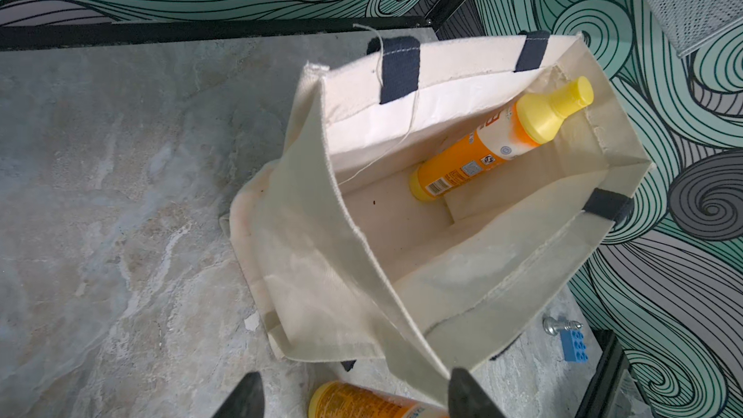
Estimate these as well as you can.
Input: Give your best guess for how wide the bottle at (526, 124) is. Tell me briefly.
Output: roughly 4.9 cm
Input: Work out how long the bottle at (526, 124) is. Tell me briefly.
Output: It comes to about 24.0 cm.
Input: Estimate how far from the lens the bottle at (526, 124) is. Tell me briefly.
Output: 32.2 cm, roughly.
